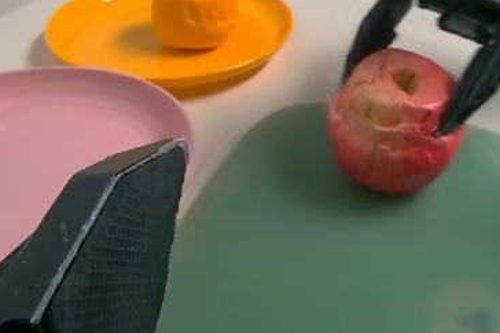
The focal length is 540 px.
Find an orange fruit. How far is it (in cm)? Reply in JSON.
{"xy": [194, 15], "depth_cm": 40.4}
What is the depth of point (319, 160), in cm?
33.0
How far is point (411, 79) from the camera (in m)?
0.29
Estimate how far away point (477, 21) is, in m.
0.31
